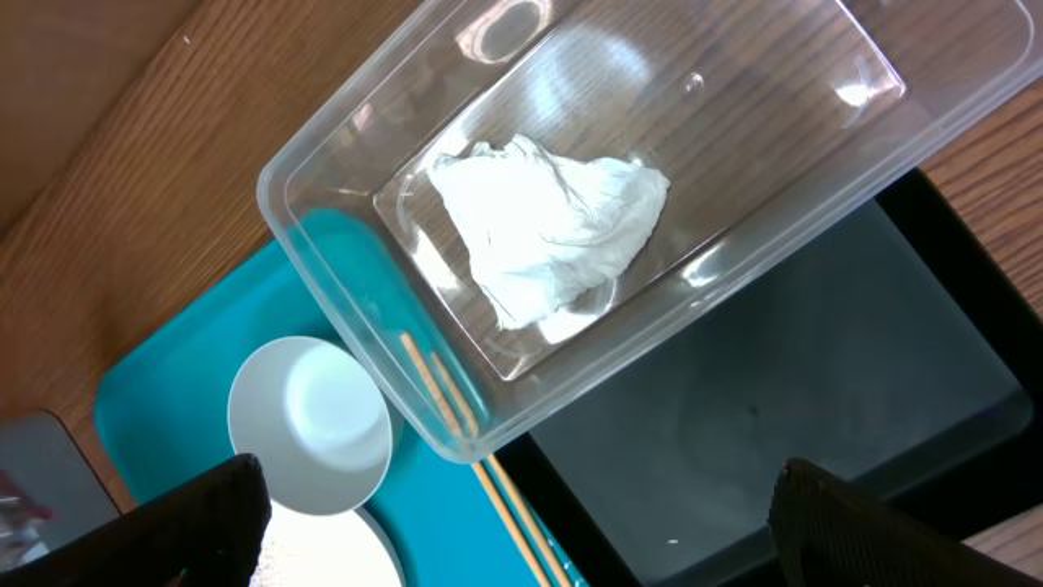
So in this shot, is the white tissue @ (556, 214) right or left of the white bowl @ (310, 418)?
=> right
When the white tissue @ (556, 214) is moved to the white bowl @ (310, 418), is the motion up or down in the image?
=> down
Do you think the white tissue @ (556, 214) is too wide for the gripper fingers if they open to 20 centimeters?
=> no
